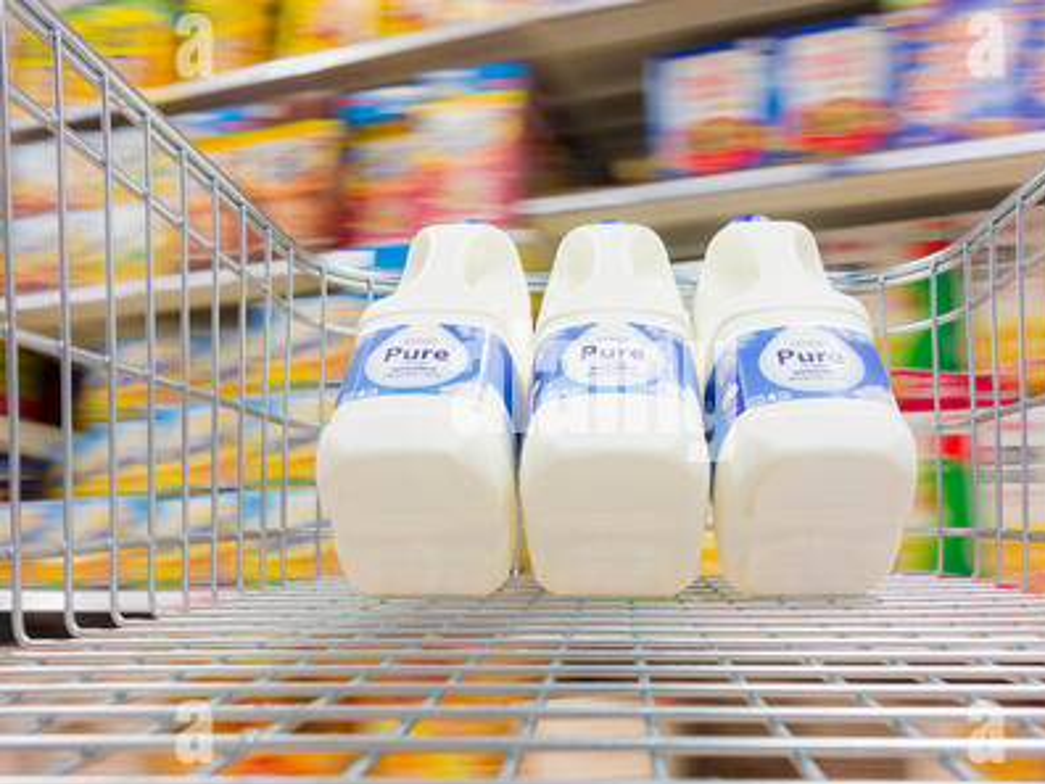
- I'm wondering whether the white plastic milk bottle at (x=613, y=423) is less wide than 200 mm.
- Yes
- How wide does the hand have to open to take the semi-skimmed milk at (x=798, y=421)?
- Roughly 105 mm
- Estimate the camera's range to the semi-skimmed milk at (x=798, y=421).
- Roughly 552 mm
